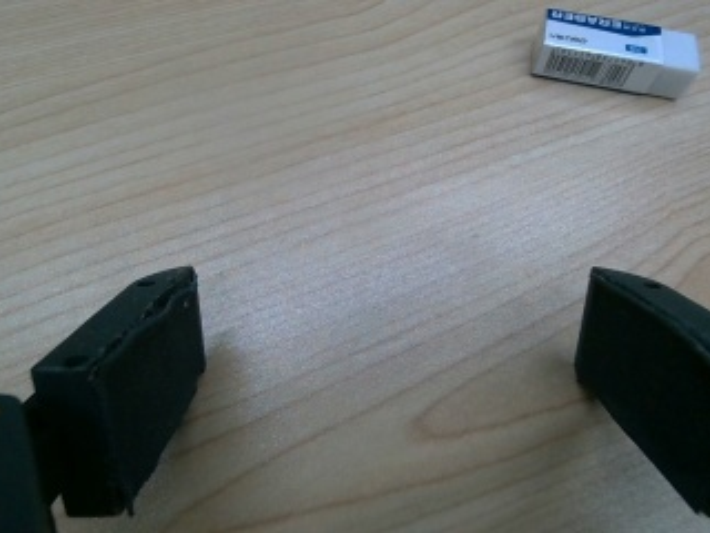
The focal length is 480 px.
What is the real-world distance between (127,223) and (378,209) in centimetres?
6.3

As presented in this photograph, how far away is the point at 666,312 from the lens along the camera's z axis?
7.0 centimetres

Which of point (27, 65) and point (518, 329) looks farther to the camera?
point (27, 65)

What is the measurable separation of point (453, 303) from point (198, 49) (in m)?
0.112

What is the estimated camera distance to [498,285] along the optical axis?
113 mm

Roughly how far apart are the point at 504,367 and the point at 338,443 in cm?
3.9

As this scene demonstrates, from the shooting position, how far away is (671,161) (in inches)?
5.20

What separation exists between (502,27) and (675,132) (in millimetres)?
62

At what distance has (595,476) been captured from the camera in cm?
9.4

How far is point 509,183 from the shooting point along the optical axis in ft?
0.417

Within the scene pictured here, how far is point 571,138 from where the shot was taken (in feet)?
0.444

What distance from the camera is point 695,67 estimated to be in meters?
0.134

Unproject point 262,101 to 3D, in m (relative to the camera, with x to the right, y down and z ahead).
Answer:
(-0.027, -0.048, 0.140)

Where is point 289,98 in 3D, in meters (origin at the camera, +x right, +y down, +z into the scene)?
(-0.019, -0.049, 0.140)

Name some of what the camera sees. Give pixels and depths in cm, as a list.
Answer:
- eraser [613,52]: 13.6 cm

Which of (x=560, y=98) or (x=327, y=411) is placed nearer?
(x=327, y=411)

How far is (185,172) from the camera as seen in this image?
0.127 metres
